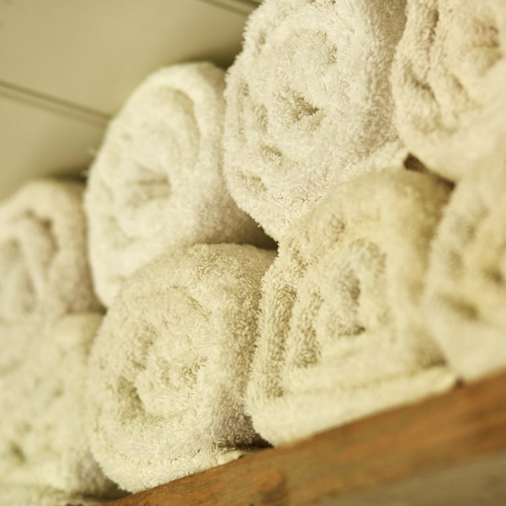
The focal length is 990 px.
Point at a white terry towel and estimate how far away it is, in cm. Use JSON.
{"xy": [349, 310], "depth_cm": 44.4}
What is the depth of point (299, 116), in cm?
52.3
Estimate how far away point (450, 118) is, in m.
0.44
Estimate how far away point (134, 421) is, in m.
0.54
